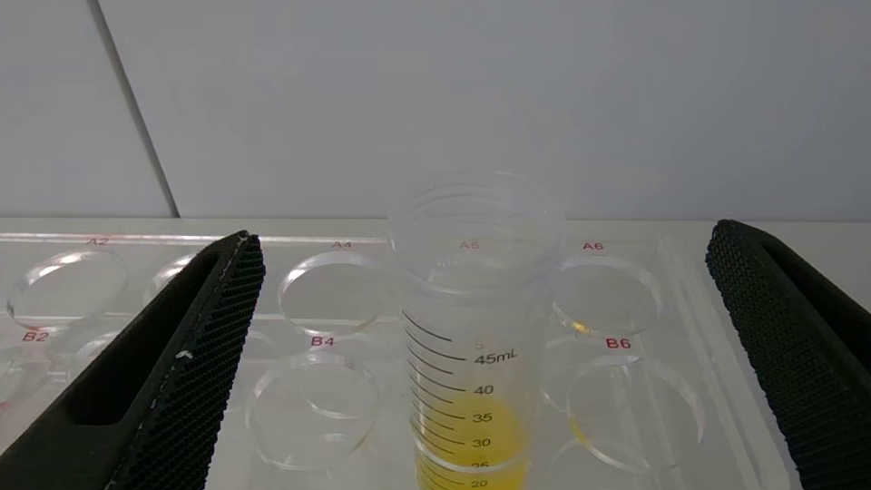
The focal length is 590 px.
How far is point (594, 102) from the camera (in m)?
0.253
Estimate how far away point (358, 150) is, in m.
0.270
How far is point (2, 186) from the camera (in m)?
0.287
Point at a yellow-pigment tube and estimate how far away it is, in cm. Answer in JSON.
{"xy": [471, 361], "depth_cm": 10.6}
